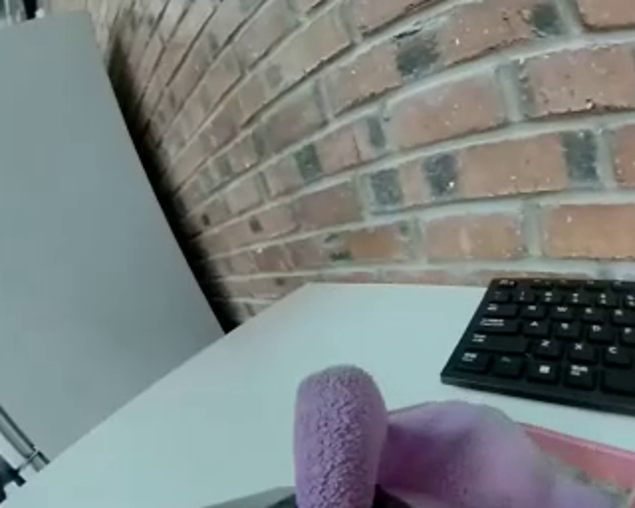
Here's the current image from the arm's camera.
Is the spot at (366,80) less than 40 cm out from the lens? Yes.
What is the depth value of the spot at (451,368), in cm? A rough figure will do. 16
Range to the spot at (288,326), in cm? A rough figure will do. 35
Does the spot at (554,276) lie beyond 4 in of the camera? Yes.
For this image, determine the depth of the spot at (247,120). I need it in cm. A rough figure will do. 44
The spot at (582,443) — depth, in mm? 88
